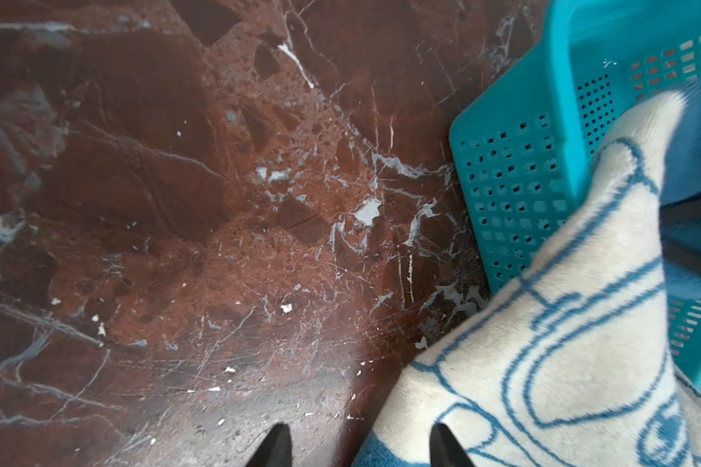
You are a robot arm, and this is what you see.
Would moving the gripper to the right take it away from the teal basket at (517, 137)? (Y/N)
N
Tell me: which way should the gripper move sideways to line up with the towel at (585, 429), left or right?
right
Looking at this image, if the gripper moves 0.1m forward, will the fingertips travel beyond the towel at (585, 429)? (Y/N)
Y
The teal basket at (517, 137) remains still. In the picture, must the towel at (585, 429) travel down or up to get to it?
up
